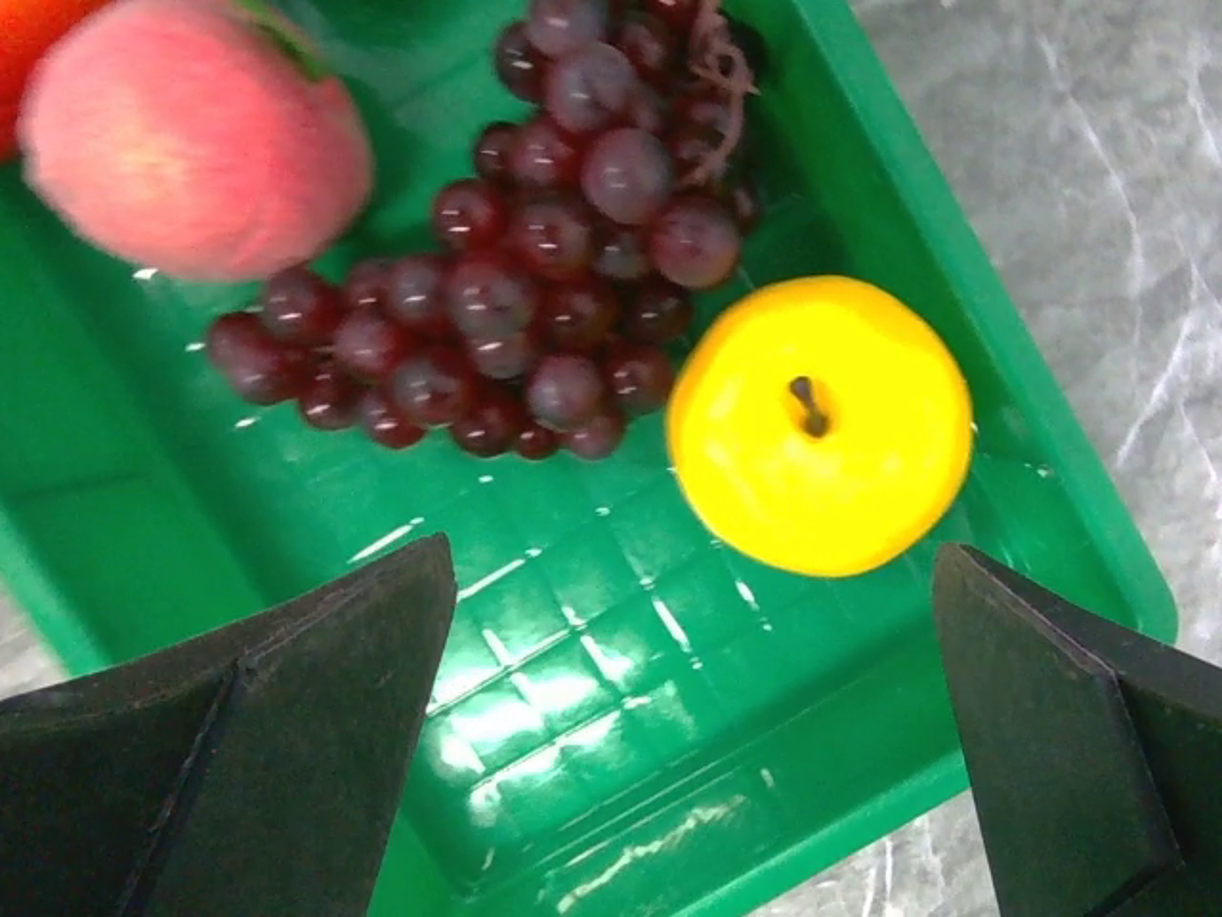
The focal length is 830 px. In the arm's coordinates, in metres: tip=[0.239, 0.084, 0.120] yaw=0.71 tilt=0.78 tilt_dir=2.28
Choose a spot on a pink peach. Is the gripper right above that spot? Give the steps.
Pink peach: at (195, 148)
Spot straight below the gripper: (704, 512)
Error right in the image ≈ -0.112 m
Error up in the image ≈ 0.084 m
Image right, in the arm's axes = (cos(yaw), sin(yaw)) = (cos(0.71), sin(0.71)) = (0.758, 0.652)
Image up, in the arm's axes = (-sin(yaw), cos(yaw)) = (-0.652, 0.758)
Move = error right · image right + error up · image up = -0.112 · (0.758, 0.652) + 0.084 · (-0.652, 0.758) = (-0.140, -0.009) m
Goal = tip + move = (0.239, 0.084) + (-0.140, -0.009) = (0.099, 0.075) m
Length of the move = √((-0.140)² + (-0.009)²) = 0.140 m
Lined up (within 0.02 m)? 0.140 ≥ 0.02, so no
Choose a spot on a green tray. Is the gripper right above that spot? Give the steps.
Green tray: at (690, 730)
Spot straight below the gripper: (704, 512)
Error right in the image ≈ -0.007 m
Error up in the image ≈ -0.081 m
Image right, in the arm's axes = (cos(yaw), sin(yaw)) = (cos(0.71), sin(0.71)) = (0.758, 0.652)
Image up, in the arm's axes = (-sin(yaw), cos(yaw)) = (-0.652, 0.758)
Move = error right · image right + error up · image up = -0.007 · (0.758, 0.652) + (-0.081) · (-0.652, 0.758) = (0.048, -0.066) m
Goal = tip + move = (0.239, 0.084) + (0.048, -0.066) = (0.287, 0.018) m
Length of the move = √(0.048² + (-0.066)²) = 0.082 m
Lined up (within 0.02 m)? 0.082 ≥ 0.02, so no
